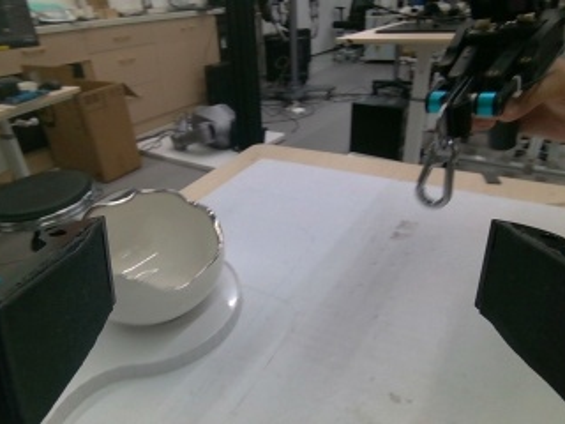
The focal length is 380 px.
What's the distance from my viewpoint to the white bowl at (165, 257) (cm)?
38.5
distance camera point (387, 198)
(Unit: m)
0.565
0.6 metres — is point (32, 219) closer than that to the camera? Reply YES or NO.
NO
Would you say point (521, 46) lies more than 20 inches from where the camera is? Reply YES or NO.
NO
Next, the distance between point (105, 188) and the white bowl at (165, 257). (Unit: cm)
187.8
